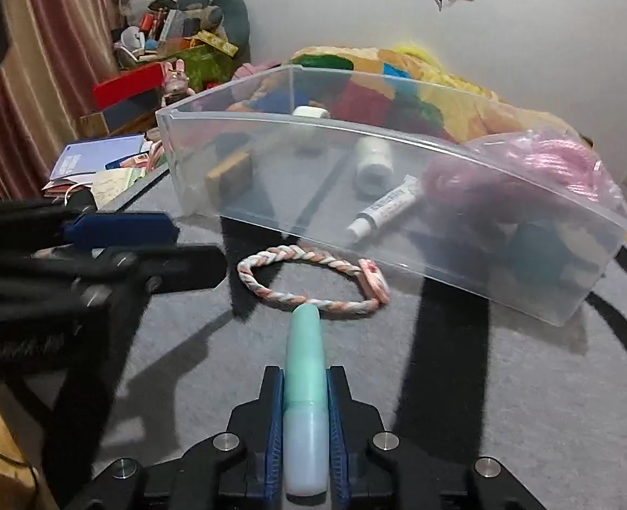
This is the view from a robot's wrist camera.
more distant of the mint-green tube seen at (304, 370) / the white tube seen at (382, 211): the white tube
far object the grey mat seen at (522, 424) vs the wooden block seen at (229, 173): the wooden block
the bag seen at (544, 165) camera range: 11 centimetres
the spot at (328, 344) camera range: 14 centimetres
